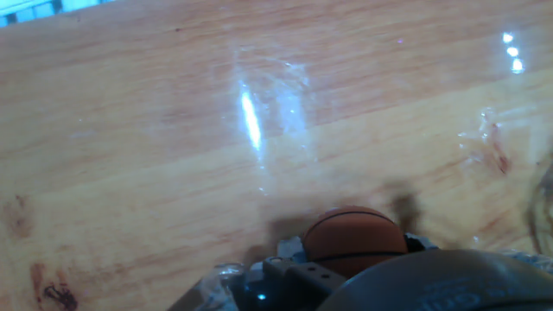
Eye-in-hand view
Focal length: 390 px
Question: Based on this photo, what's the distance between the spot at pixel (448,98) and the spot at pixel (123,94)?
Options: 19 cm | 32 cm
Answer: 32 cm

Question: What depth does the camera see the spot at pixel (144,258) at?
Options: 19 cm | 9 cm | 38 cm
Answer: 38 cm

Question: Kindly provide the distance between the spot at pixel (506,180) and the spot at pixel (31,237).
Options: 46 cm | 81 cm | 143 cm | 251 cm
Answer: 46 cm

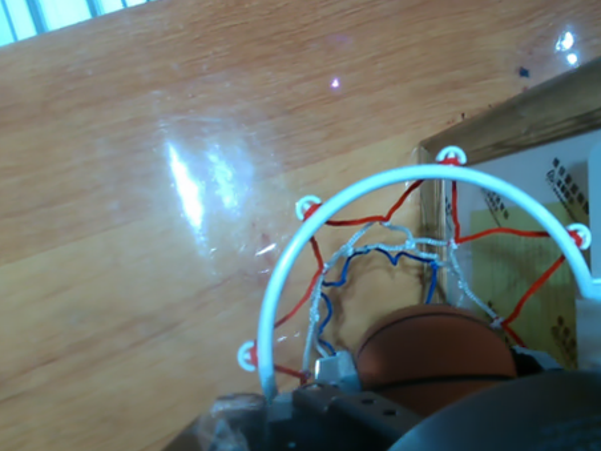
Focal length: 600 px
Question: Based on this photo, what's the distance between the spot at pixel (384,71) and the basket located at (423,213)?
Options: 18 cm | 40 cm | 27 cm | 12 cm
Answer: 12 cm

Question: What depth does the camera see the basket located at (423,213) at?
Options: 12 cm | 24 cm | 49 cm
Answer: 49 cm

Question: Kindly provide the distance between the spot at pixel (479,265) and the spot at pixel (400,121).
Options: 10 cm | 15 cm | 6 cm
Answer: 15 cm

